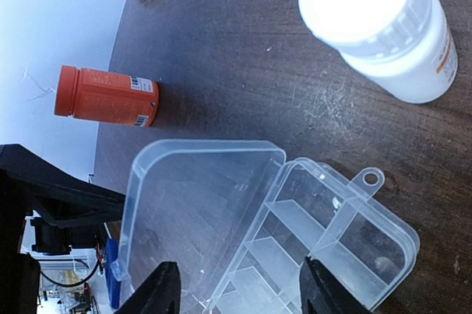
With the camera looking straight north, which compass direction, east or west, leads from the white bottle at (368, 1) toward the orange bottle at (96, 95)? West.
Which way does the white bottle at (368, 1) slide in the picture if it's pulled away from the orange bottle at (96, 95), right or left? Right.
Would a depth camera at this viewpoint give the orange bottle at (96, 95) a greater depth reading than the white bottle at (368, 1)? Yes.
